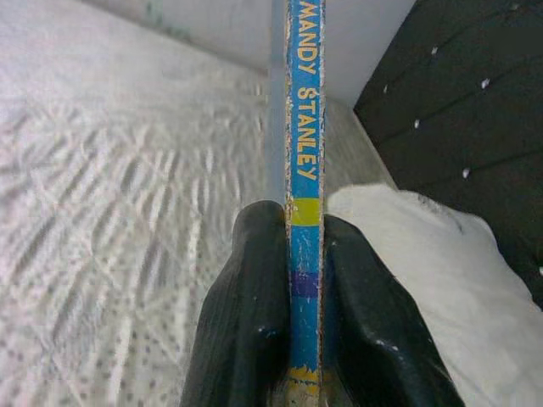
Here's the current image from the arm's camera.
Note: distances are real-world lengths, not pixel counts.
point-to-point distance point <502, 26>–point <115, 213>: 92.9 cm.
measured depth of point <134, 290>: 45.0 cm.
camera distance point <240, 72> minus point <115, 213>: 63.8 cm.
point <392, 143> → point <202, 232> length: 73.0 cm.
